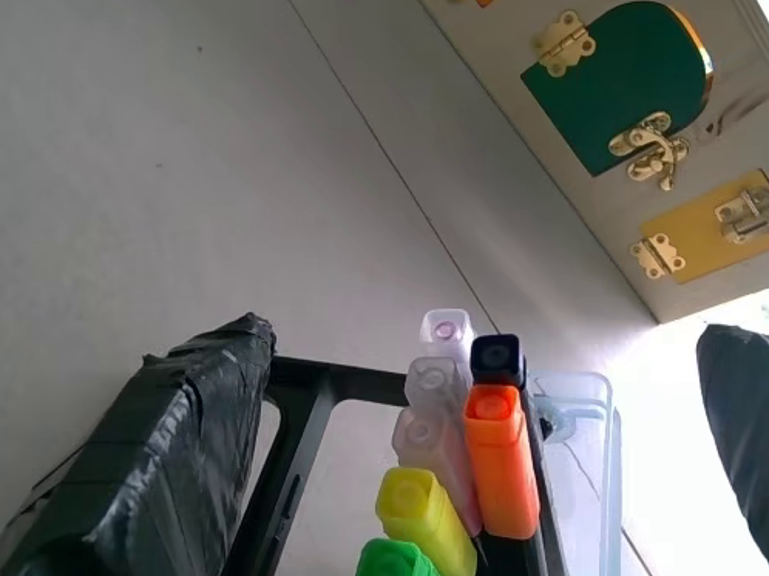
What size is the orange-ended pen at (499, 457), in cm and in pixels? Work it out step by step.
Actual size ≈ 2.8 cm
Edges: (488, 385), (513, 537)
Size in pixels = √((513 − 488)² + (537 − 385)²) = 154 px
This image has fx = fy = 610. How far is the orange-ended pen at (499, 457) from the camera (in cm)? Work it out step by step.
Depth = focal length × actual size ÷ size in pixels = 610 × 2.8 ÷ 154 = 11.1 cm
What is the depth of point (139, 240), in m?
0.15
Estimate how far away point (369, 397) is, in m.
0.14
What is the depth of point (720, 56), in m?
0.27
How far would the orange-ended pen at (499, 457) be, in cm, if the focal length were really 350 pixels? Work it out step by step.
Depth = focal length × actual size ÷ size in pixels = 350 × 2.8 ÷ 154 = 6.4 cm
